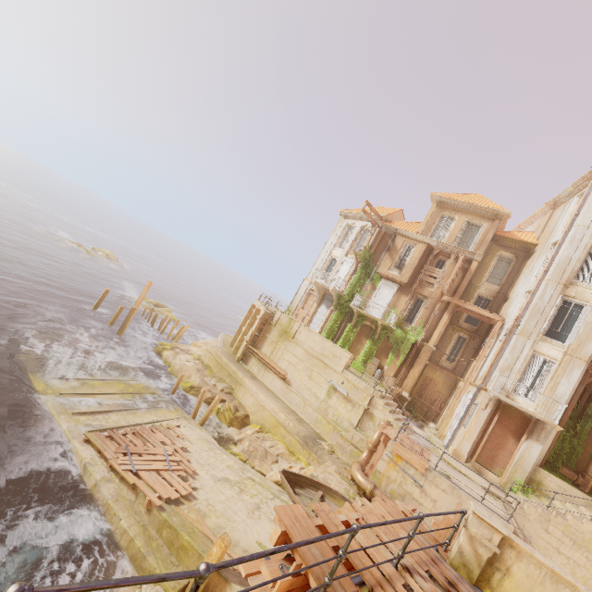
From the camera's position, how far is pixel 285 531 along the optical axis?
14.2ft

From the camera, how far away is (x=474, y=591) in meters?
5.49

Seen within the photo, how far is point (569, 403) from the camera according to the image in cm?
1670

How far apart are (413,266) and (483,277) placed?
18.9ft

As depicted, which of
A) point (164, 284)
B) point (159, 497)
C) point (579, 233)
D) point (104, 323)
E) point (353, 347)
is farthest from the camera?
point (164, 284)

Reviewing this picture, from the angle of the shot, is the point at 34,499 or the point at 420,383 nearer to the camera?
the point at 34,499

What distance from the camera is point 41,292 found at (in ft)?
90.9

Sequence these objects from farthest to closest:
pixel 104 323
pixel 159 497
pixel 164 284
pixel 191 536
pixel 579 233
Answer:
pixel 164 284
pixel 104 323
pixel 579 233
pixel 159 497
pixel 191 536

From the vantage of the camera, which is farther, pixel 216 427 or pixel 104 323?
pixel 104 323

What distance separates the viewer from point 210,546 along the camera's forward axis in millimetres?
9758

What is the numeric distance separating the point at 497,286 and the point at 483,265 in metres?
2.09

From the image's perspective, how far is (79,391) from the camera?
52.4ft

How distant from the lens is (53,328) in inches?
880

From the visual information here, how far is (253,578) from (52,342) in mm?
22286

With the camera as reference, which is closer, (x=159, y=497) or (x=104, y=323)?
(x=159, y=497)

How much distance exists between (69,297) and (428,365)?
3517cm

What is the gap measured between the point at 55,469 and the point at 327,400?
14685 millimetres

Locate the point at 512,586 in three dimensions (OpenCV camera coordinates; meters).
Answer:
(4.00, 5.37, 5.46)

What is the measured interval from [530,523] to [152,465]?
17.4 meters

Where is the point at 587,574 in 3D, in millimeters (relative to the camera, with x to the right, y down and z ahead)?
(12532, 11976, 12711)

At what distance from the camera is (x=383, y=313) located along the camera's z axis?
25.9 m

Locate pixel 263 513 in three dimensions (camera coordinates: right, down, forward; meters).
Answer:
(-1.37, 9.08, 12.34)

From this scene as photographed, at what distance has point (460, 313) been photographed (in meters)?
25.0
